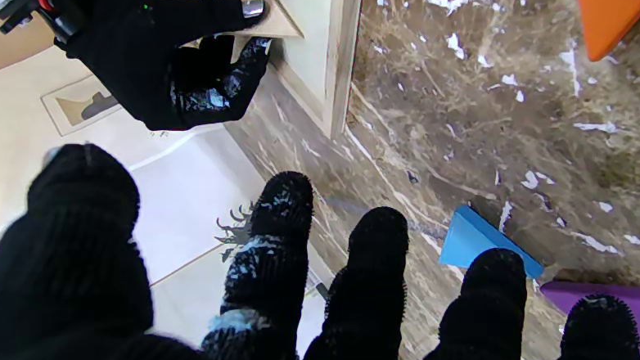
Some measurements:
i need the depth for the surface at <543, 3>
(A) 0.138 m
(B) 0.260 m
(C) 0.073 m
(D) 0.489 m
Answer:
A
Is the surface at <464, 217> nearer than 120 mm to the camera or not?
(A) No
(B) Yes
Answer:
A
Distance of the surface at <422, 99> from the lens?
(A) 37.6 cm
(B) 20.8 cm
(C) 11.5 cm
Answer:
B
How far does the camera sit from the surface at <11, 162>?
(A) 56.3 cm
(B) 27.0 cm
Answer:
A
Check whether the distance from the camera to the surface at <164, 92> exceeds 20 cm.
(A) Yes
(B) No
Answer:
A
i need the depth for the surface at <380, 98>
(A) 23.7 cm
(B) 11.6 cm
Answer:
A
